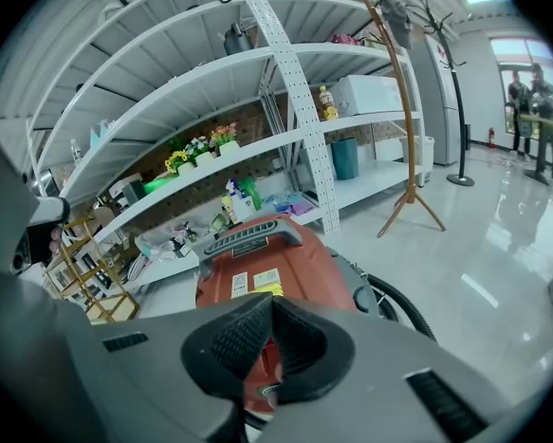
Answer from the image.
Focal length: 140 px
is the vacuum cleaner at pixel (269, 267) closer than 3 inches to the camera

No.

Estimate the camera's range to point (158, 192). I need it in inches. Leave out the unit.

22.7

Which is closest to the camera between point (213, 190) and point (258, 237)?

point (258, 237)

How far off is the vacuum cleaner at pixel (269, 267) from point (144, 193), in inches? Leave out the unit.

35.4

